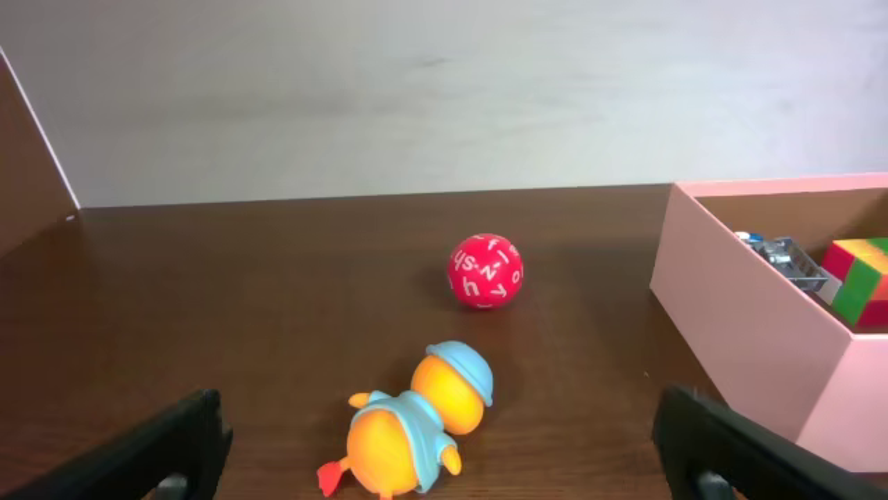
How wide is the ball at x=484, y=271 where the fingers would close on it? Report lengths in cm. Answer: 6 cm.
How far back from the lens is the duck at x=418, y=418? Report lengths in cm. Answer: 25 cm.
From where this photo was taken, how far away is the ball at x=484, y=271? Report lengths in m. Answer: 0.37 m.
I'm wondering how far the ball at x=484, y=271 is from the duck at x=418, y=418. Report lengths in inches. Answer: 6 in.
